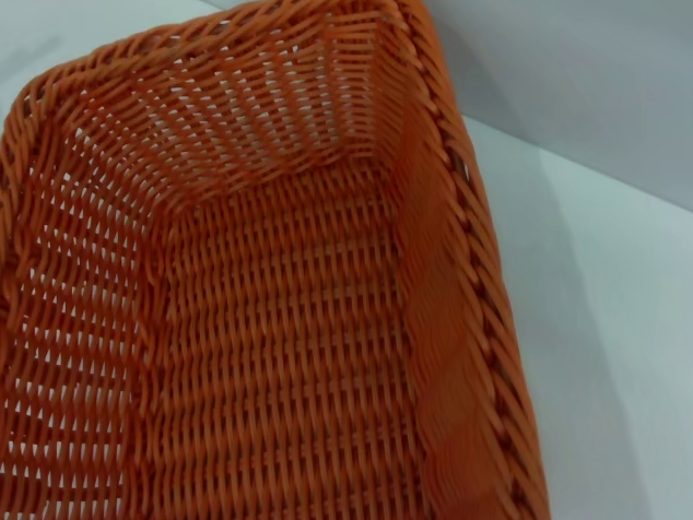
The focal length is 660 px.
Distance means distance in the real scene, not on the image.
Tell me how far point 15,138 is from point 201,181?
90 mm

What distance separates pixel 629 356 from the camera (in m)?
0.267

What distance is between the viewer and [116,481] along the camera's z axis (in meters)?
0.298

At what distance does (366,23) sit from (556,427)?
185mm

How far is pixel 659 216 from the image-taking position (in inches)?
11.44

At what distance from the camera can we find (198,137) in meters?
0.336

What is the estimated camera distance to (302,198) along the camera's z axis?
34.6 centimetres

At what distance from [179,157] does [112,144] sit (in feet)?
0.108

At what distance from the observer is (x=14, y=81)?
478 mm

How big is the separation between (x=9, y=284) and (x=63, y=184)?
6.0 cm

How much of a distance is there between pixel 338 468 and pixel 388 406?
0.032 m

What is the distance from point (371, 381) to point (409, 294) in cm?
4.2

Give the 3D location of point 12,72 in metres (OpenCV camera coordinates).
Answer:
(-0.240, -0.135, 0.484)

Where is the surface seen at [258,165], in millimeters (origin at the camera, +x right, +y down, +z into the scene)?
(-47, -50, 352)

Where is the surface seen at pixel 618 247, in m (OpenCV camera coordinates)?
(0.119, -0.005, 0.290)

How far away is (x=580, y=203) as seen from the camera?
11.97 inches

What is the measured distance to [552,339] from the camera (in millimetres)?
279

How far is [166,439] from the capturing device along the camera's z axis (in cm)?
30.3
